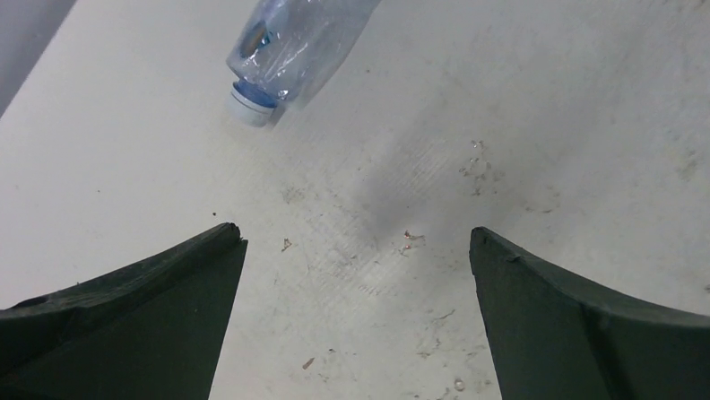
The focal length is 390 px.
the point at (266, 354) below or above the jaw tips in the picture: below
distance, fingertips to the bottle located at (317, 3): 18.5 cm
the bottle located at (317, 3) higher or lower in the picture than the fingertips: higher
